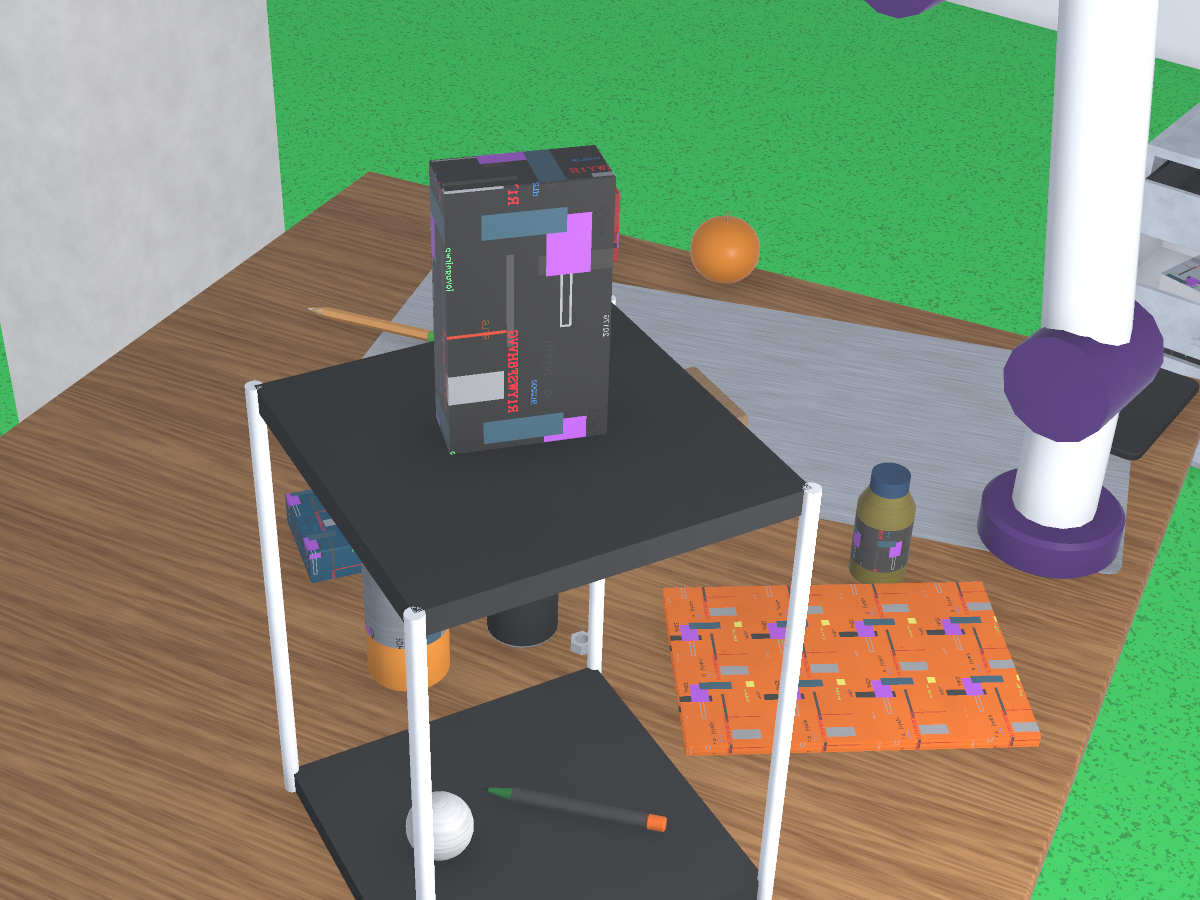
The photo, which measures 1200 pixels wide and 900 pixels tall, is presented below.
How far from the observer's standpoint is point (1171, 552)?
2.905 meters

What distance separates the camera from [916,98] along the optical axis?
440.7cm

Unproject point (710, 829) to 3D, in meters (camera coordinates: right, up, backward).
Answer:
(0.072, -0.247, -1.153)

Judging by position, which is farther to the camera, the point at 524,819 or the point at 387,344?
the point at 387,344

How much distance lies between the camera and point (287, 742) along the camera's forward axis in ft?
3.825

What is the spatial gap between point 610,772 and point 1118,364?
481 millimetres

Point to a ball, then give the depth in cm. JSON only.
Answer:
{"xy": [447, 825], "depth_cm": 110.0}

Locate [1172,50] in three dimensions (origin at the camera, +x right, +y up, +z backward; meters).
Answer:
(1.496, 1.044, -4.637)

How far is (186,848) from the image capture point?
45.21 inches

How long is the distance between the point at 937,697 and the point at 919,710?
0.021 meters

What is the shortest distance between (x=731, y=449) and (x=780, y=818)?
25.3cm

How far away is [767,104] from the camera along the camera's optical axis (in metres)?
4.350

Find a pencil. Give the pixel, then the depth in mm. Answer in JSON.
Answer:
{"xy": [375, 323], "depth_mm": 1680}

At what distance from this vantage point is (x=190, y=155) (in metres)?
2.876

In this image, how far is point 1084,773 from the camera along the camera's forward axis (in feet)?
8.137

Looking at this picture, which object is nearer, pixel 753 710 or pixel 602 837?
pixel 602 837

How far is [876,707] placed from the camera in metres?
1.261

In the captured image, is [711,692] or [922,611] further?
[922,611]

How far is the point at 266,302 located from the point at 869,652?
731 mm
